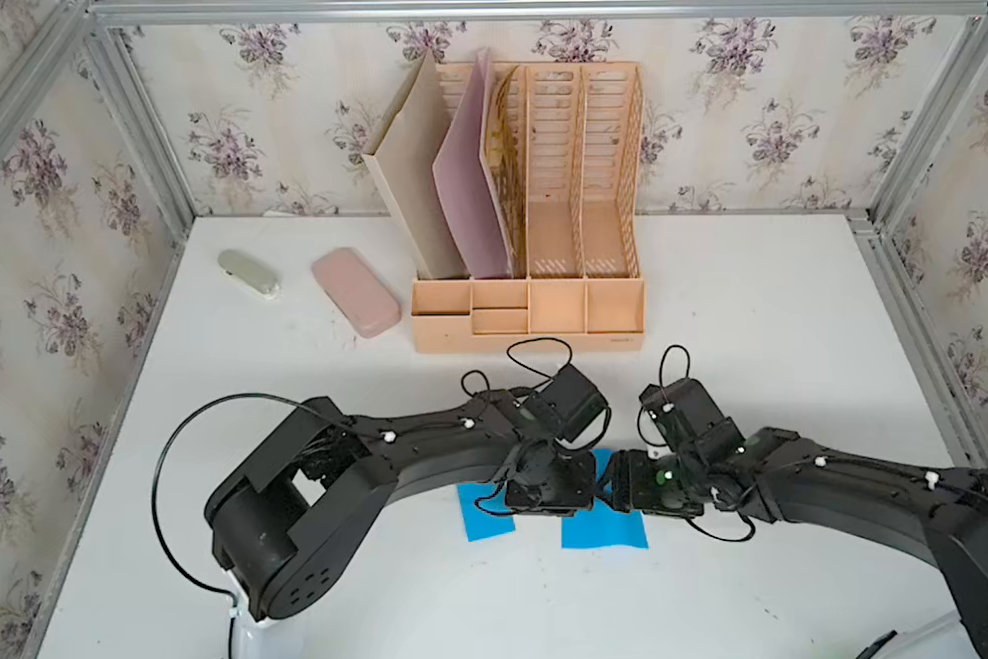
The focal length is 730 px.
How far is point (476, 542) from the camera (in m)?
0.89
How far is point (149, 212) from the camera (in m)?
1.17
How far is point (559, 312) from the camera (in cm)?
105.0
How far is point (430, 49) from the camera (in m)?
1.05
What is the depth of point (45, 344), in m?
0.91
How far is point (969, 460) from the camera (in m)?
0.98
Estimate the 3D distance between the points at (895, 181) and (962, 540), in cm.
89.5
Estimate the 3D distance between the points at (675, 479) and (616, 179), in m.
0.58
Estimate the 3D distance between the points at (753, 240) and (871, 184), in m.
0.23
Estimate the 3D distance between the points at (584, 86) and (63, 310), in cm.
77.2
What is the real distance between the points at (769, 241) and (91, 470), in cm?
107.4
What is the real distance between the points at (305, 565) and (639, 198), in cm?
91.7
